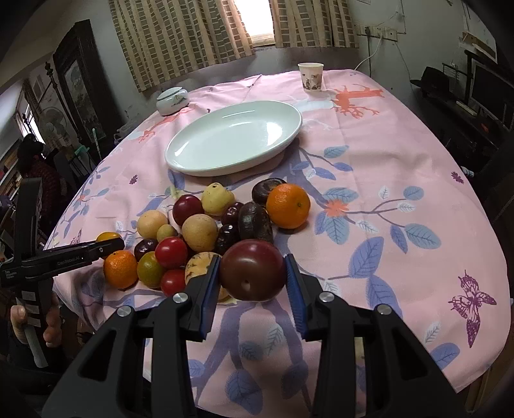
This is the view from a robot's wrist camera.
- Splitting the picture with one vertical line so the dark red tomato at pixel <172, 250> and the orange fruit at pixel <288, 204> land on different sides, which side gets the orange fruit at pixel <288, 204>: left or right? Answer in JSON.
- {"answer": "right"}
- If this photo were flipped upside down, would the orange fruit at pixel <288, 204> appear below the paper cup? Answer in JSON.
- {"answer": "no"}
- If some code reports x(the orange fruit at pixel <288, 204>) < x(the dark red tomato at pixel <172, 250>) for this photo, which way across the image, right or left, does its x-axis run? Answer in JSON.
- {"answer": "left"}
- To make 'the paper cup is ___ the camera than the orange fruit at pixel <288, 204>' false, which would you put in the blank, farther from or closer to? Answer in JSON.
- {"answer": "closer to"}
